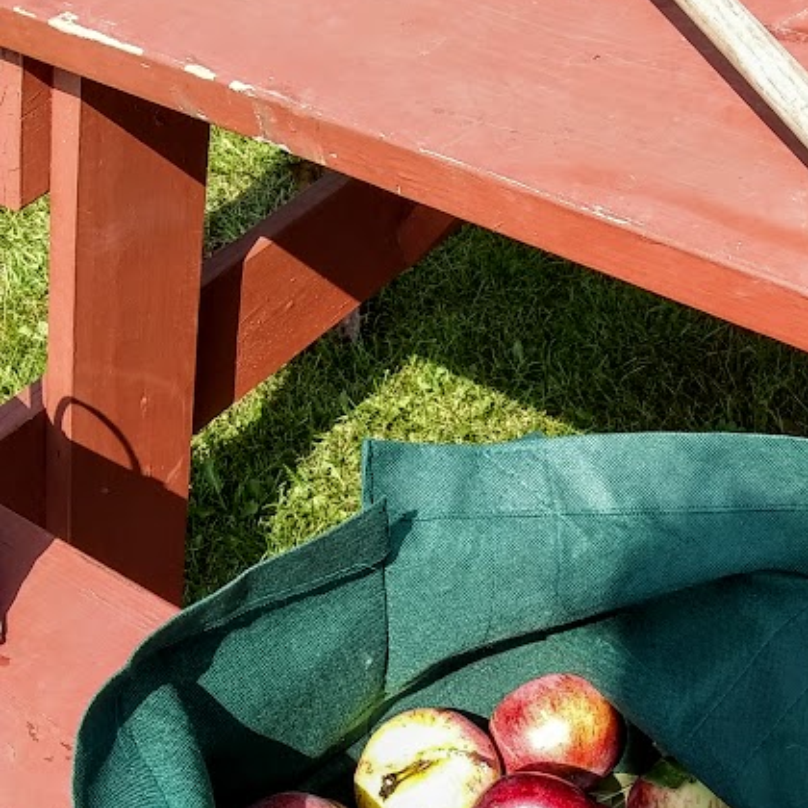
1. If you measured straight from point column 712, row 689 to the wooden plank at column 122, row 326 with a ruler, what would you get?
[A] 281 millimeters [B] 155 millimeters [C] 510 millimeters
C
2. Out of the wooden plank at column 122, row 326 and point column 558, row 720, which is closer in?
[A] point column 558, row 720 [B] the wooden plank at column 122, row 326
A
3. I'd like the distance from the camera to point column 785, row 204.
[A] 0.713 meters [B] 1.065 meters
B
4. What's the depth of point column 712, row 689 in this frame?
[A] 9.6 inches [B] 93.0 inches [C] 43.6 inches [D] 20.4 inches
C
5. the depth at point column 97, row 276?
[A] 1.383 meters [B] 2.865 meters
A
